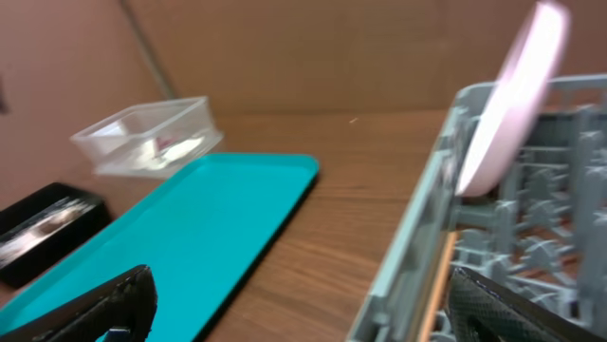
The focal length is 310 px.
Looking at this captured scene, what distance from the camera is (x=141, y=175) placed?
0.688 metres

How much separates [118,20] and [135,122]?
1.095 feet

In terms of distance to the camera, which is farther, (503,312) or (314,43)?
(314,43)

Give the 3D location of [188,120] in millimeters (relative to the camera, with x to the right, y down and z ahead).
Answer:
(-240, -105, 654)

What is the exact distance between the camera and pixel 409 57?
21.70 inches

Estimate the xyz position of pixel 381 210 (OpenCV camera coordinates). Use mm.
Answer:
(101, 51, 385)

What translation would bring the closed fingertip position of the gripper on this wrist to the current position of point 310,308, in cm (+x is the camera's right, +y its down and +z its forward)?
(1.0, 9.8, 19.9)

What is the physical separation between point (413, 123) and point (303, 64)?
0.270 meters

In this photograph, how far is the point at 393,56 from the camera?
1.848 ft

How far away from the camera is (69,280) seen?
0.432 m

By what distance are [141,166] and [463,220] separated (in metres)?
0.648

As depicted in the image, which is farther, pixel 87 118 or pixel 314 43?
pixel 87 118

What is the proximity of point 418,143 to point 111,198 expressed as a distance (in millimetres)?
608

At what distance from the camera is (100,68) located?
89.1cm

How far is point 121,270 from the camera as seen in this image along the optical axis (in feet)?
1.374

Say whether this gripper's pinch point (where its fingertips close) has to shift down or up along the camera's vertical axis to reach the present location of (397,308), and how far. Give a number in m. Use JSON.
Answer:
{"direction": "down", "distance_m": 0.054}

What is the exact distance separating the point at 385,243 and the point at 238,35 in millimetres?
596

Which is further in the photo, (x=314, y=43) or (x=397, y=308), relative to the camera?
(x=314, y=43)

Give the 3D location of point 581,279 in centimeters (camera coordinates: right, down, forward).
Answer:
(20.3, 7.9, 22.0)

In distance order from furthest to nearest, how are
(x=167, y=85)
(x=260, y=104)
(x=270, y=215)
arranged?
(x=167, y=85), (x=260, y=104), (x=270, y=215)

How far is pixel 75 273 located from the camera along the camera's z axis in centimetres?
44.2

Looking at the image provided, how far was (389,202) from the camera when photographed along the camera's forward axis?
0.392 meters

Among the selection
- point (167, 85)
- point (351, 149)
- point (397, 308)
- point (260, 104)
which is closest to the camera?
point (397, 308)

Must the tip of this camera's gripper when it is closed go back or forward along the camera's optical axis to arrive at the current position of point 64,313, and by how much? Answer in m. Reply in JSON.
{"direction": "back", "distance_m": 0.031}

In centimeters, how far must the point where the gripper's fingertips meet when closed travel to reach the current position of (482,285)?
5.0

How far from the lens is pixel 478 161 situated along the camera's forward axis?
0.243m

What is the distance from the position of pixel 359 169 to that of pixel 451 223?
7.44 inches
